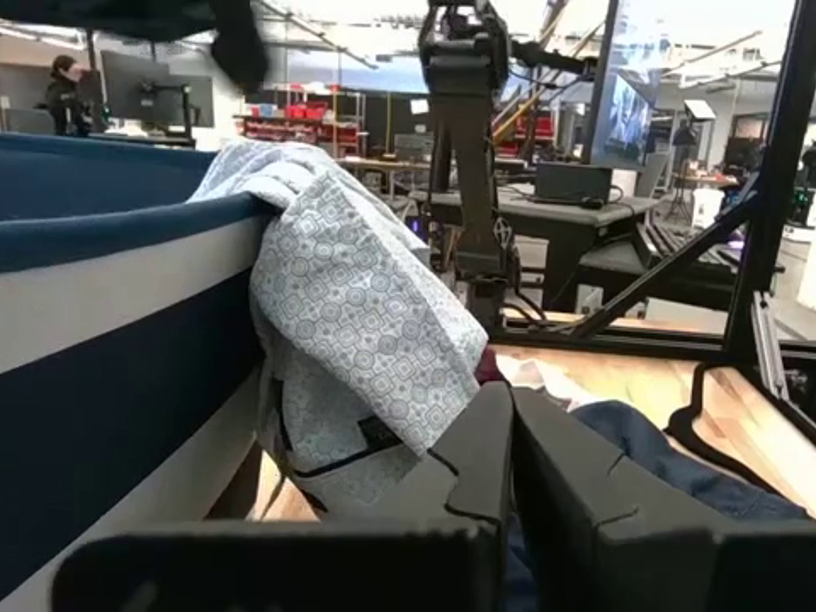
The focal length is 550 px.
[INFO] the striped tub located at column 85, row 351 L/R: left
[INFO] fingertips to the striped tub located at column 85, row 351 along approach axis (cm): 4.5
